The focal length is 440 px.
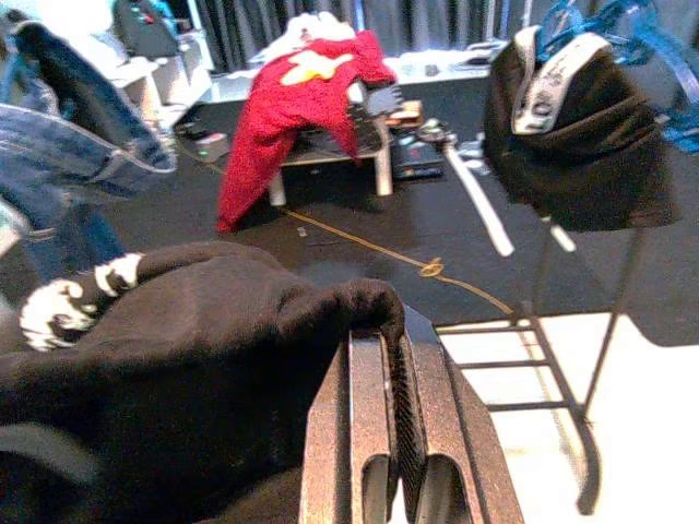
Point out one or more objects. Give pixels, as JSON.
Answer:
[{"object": "black garment", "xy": [197, 326]}]

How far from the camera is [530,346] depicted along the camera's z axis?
1058 mm

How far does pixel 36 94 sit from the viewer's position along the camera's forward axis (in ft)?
1.508

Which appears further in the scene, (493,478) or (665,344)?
(665,344)

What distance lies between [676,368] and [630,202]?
0.735 meters

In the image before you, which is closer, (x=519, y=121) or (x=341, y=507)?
(x=341, y=507)

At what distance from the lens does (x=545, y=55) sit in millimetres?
495

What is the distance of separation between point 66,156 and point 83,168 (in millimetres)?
21

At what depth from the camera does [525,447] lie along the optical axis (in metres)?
0.887

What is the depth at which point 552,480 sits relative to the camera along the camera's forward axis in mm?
835

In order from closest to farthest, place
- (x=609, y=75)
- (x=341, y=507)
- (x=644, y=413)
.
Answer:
(x=341, y=507) → (x=609, y=75) → (x=644, y=413)

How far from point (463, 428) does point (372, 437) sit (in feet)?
0.050

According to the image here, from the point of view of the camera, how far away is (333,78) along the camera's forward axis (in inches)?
55.72

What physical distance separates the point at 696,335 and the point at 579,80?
92.7 centimetres

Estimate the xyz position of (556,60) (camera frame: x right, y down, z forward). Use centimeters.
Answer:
(22.6, -21.5, 47.9)

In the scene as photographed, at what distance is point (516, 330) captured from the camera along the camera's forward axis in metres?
1.089

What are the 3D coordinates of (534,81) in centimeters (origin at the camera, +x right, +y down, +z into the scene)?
(21.4, -20.3, 50.8)

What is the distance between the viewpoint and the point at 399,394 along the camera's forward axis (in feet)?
0.259
